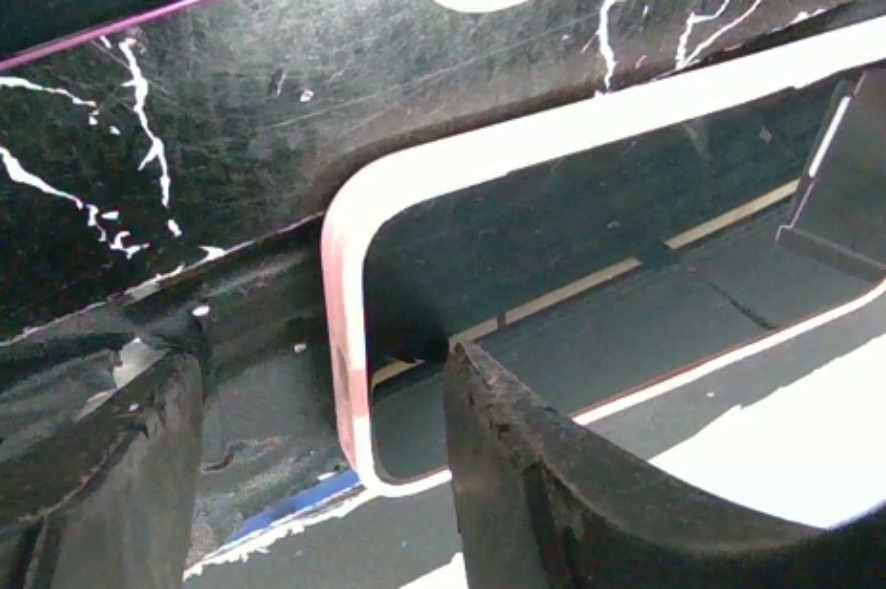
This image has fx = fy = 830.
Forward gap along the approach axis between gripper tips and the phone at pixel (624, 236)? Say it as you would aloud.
two centimetres
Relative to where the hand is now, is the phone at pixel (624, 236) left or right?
right
